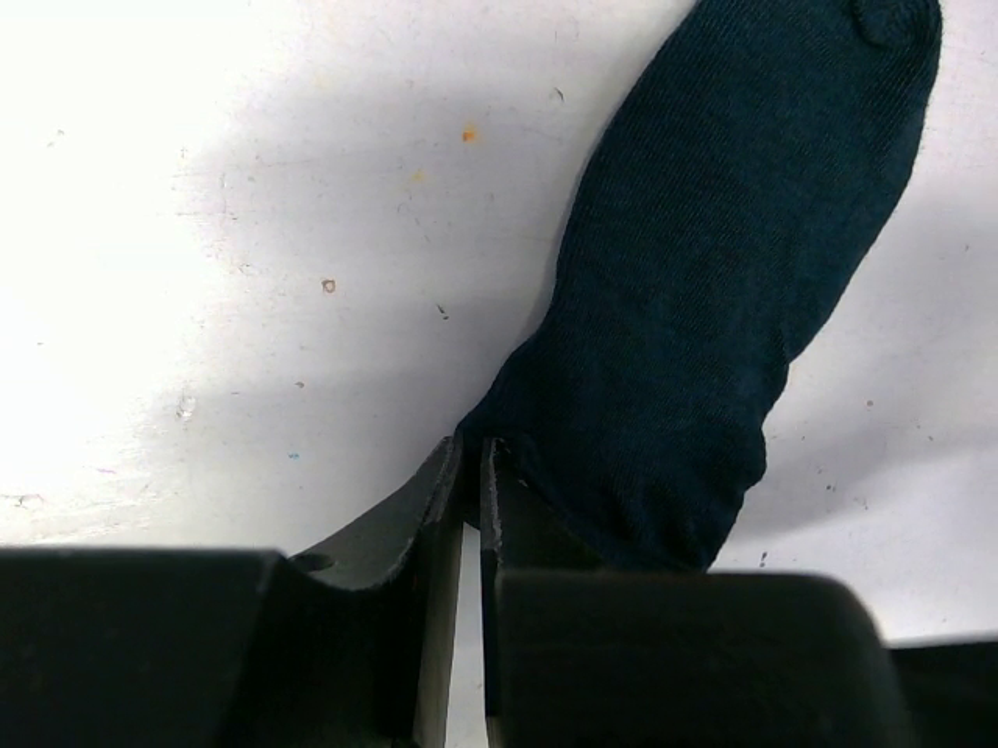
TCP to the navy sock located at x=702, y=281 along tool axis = 3.3 cm
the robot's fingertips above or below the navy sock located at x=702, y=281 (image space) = below
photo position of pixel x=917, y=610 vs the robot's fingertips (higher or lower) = lower
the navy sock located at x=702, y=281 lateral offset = 5.6 cm right
